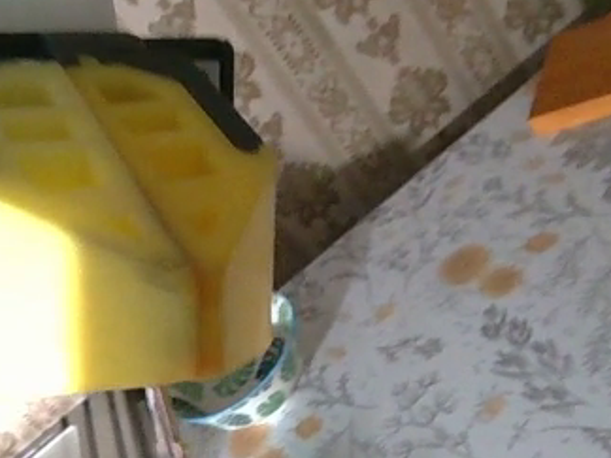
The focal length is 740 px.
the spot at pixel <545, 457> or the spot at pixel <49, 27> farther away: the spot at pixel <545, 457>
the spot at pixel <429, 272> / the spot at pixel <468, 253> distance: 3.2 cm
measured distance the spot at pixel <545, 457> to the spot at pixel <138, 112>: 34.7 cm
farther item, the spot at pixel <534, 376> vs the spot at pixel <468, 253>: the spot at pixel <468, 253>
the spot at pixel <429, 272> distance to camera: 57.1 cm
d(the spot at pixel <534, 376>, the spot at pixel <49, 27>): 36.6 cm
range to the spot at pixel <138, 112>: 11.9 cm
estimated depth of the spot at pixel <383, 38>: 72.6 cm
